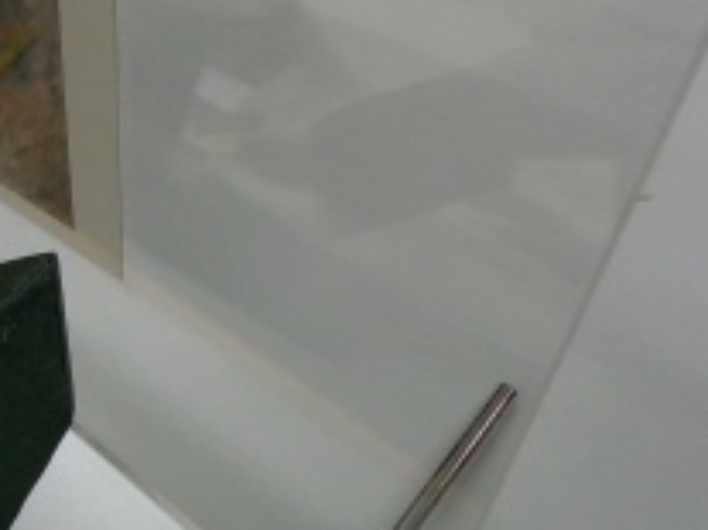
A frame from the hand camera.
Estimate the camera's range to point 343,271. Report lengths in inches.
8 inches

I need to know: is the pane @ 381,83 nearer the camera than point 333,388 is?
No

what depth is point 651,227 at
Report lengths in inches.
8 inches

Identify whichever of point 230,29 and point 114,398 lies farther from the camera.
Point 230,29

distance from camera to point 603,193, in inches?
9 inches

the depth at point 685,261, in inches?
8 inches

